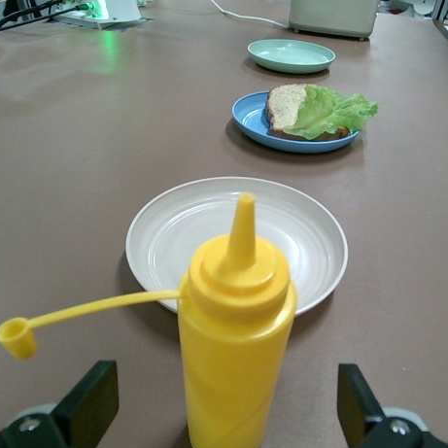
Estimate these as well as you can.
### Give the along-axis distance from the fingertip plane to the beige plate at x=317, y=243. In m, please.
Around 0.202 meters to go.

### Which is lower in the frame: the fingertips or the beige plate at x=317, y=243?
The fingertips are lower in the frame.

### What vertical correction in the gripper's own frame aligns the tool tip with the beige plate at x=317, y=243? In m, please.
Go 0.028 meters up.

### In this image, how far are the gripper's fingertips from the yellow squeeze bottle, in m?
I estimate 0.042 meters.

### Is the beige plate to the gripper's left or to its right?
Right, judging by the image.

